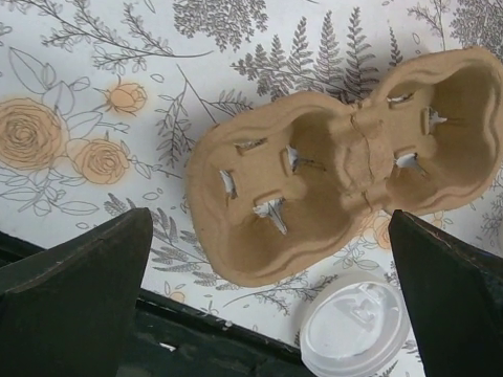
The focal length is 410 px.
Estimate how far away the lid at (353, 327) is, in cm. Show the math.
Real size ≈ 9.0 cm
Edge pixels: (311, 370), (393, 288)
Size in pixels = √((393 − 311)² + (370 − 288)²) = 116 px
Depth = focal length × real size / size in pixels = 410 × 9.0 / 116 = 31.8 cm
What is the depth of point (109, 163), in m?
0.236
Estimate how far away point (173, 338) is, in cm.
28.4
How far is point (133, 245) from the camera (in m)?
0.134
